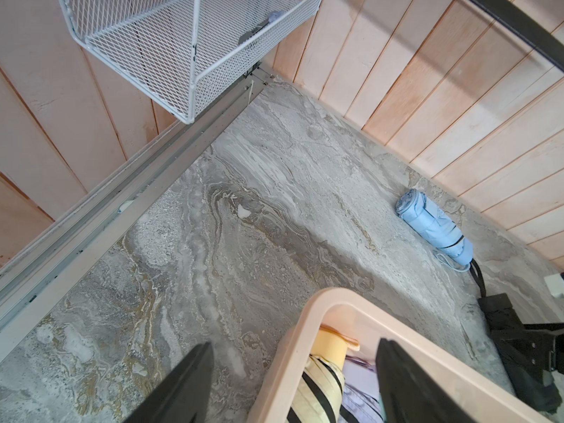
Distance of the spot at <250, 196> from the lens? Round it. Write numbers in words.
Thirty-seven centimetres.
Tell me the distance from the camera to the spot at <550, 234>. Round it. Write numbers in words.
Fifty centimetres.
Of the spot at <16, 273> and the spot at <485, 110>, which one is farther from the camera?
The spot at <485, 110>.
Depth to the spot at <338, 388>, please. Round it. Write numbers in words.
Twenty centimetres.
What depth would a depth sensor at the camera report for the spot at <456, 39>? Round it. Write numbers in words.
Thirty-seven centimetres.
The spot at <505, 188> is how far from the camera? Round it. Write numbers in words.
Forty-eight centimetres.
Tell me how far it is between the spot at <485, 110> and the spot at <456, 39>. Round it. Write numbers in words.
Thirteen centimetres.
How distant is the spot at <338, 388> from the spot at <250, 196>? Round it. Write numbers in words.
Twenty-five centimetres.
